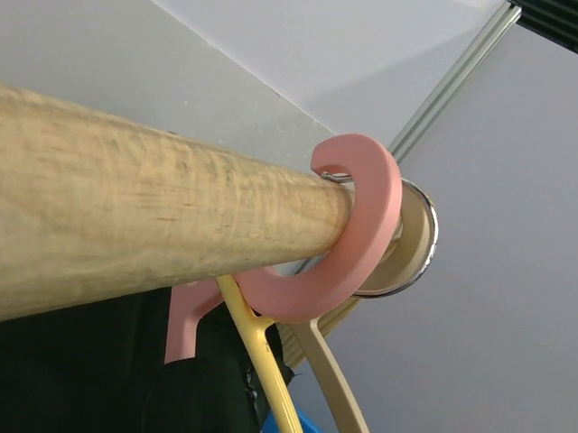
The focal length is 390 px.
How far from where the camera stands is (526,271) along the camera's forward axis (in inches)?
27.54

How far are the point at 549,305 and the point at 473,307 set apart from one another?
128 millimetres

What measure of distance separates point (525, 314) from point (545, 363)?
3.94 inches

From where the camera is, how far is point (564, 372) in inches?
27.62

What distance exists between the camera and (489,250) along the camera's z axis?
722 mm

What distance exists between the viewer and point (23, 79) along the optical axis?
312 mm

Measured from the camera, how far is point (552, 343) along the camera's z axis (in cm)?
70.6

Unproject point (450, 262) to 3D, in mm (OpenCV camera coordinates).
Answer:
(317, 92, 761)

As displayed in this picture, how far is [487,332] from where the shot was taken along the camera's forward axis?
2.490 feet

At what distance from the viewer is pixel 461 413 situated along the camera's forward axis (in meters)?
0.823

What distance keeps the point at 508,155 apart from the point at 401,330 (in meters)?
0.420

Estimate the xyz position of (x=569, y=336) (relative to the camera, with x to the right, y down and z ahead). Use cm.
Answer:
(50.6, 21.8, 68.9)

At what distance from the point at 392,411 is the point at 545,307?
39.9cm

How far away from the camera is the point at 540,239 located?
2.221 feet

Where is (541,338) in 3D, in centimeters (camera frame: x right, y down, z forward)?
(47.1, 22.8, 71.3)

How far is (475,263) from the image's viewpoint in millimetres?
739

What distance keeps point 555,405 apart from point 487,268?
291 mm

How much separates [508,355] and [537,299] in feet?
0.437
